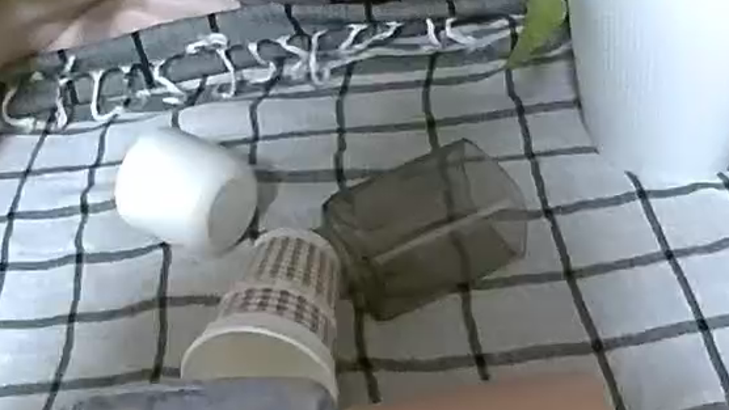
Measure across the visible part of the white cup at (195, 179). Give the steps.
Actual span ≈ 6.5 cm
Edges: (165, 243), (214, 143)
Span in pixels = √((214 - 165)² + (243 - 143)²) = 111 px
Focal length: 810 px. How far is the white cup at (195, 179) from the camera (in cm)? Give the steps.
Depth = focal length × actual span / span in pixels = 810 × 6.5 / 111 = 47.4 cm
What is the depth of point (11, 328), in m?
0.456
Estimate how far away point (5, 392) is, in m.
0.421
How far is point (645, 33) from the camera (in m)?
0.407
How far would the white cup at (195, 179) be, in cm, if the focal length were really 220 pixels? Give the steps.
Depth = focal length × actual span / span in pixels = 220 × 6.5 / 111 = 12.9 cm
